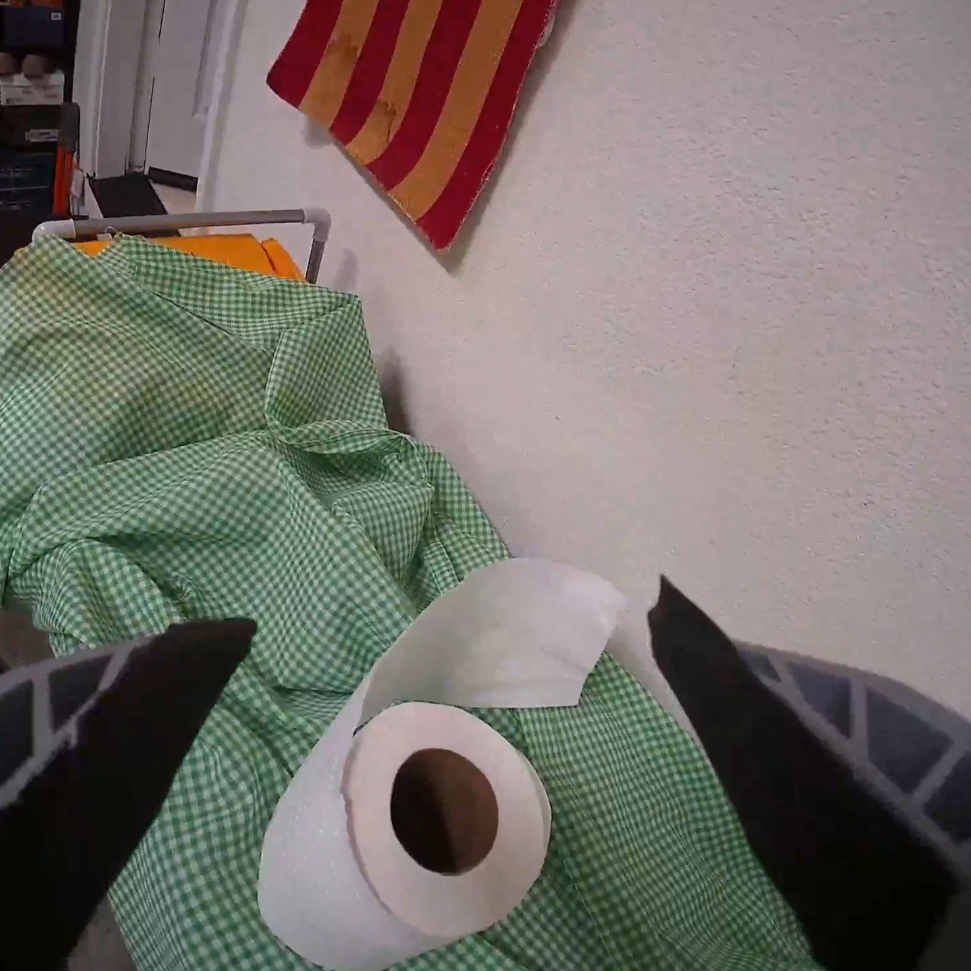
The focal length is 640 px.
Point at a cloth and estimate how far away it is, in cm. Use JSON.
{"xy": [149, 438], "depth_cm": 44.1}
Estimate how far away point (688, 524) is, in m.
0.43
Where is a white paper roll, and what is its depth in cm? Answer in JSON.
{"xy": [372, 878], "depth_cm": 20.3}
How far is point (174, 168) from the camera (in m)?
1.66
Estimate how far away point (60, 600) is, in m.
0.32
